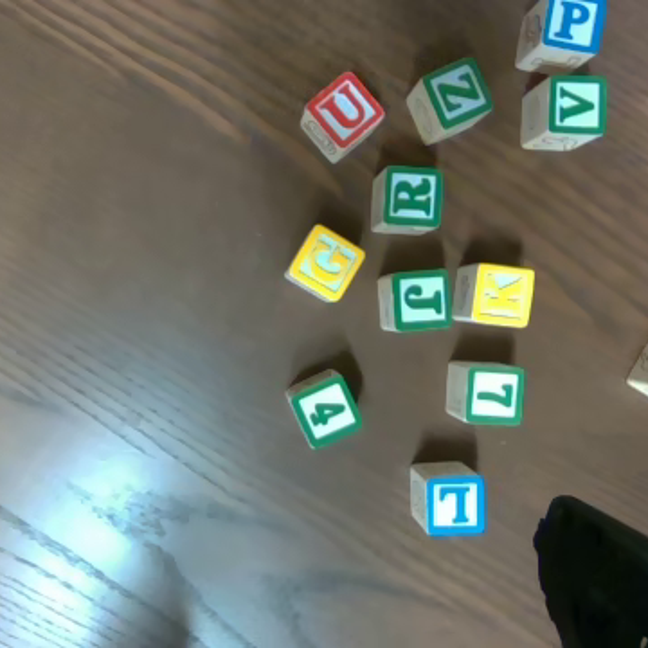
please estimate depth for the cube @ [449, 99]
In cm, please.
29.7 cm

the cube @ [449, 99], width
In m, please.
0.039 m

